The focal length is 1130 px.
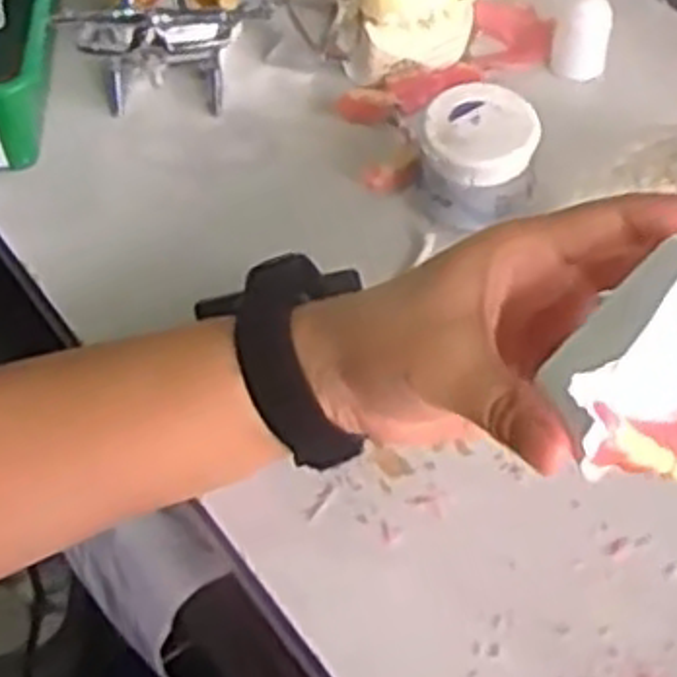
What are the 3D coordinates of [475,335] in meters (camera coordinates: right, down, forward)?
(0.043, -0.001, 0.359)

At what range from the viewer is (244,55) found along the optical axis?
0.588 metres

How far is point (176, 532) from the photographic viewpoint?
532 millimetres

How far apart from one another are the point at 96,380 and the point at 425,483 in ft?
0.440

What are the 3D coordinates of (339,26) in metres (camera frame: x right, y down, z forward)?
(0.001, -0.172, 0.608)

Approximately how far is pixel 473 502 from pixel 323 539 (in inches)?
2.38

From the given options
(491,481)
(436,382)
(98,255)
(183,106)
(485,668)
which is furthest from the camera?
(183,106)

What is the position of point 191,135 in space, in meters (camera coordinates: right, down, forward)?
(-0.074, -0.102, 0.554)

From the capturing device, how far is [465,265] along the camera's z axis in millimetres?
368

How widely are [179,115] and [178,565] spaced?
21.8 cm

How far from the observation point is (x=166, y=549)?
527 mm

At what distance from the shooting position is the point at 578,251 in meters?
0.362

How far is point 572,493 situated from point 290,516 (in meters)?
0.111

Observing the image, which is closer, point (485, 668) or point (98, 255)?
point (485, 668)

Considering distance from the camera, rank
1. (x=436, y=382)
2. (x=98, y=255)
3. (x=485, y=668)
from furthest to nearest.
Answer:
(x=98, y=255)
(x=485, y=668)
(x=436, y=382)

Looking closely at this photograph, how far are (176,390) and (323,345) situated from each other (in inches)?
2.33

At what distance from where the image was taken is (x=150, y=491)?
42.2 cm

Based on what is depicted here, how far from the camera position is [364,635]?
0.416 metres

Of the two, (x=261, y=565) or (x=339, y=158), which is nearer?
(x=261, y=565)

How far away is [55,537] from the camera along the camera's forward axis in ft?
1.412

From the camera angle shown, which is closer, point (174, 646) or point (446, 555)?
point (446, 555)

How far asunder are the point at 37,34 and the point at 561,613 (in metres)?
0.333

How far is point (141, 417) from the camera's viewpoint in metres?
0.408
